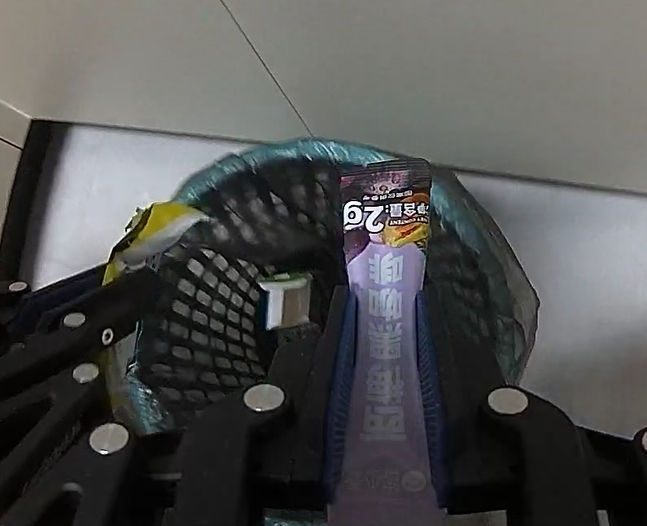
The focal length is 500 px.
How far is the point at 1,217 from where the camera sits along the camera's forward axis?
0.58 metres

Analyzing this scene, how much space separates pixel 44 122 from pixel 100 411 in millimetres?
712

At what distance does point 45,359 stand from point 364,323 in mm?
87

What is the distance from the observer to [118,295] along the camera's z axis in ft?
0.53

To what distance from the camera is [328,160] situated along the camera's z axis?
13.24 inches

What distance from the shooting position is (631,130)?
28.5 cm

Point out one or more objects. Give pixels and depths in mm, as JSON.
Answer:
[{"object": "yellow wrapper", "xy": [150, 233], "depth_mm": 179}, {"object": "bin", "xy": [215, 302], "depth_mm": 459}, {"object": "long purple sachet", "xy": [384, 343], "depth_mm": 121}]

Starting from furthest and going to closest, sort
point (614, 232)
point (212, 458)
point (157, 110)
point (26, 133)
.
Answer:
point (26, 133)
point (614, 232)
point (157, 110)
point (212, 458)

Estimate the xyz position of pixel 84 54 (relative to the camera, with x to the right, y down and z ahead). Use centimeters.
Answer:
(-19.7, -15.5, 34.4)

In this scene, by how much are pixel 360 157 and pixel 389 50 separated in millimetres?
82

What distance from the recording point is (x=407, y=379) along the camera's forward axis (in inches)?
4.53

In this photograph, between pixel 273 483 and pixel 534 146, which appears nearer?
pixel 273 483

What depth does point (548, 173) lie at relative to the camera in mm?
426

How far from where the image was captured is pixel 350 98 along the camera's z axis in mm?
343

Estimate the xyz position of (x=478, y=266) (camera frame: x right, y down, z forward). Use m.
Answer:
(0.097, 0.004, 0.307)

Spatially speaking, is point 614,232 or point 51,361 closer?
point 51,361

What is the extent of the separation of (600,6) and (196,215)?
0.621 feet

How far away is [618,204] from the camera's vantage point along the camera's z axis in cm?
51.1
